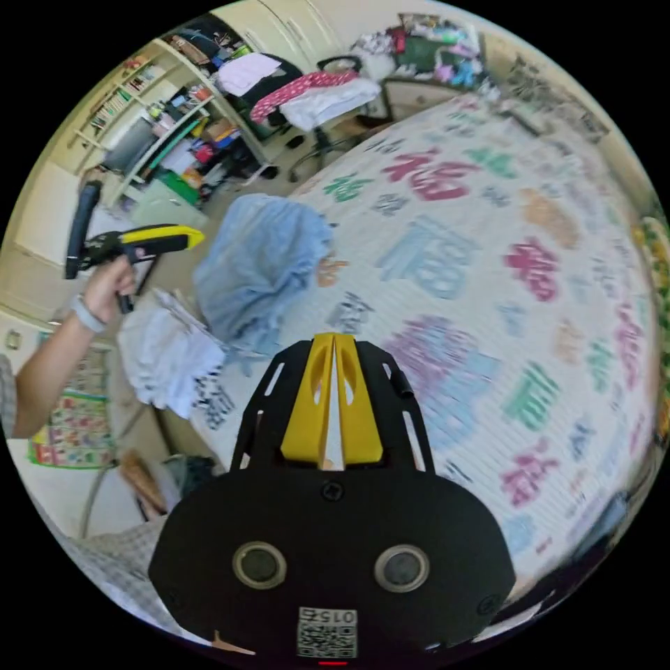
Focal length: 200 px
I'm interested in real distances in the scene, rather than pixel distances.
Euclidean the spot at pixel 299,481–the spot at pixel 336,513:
1.3 centimetres.
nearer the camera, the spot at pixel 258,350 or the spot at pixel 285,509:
The spot at pixel 285,509.
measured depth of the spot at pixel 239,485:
4.4 centimetres.
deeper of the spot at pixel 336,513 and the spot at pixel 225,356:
The spot at pixel 225,356.
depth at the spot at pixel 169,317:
32.7 centimetres.
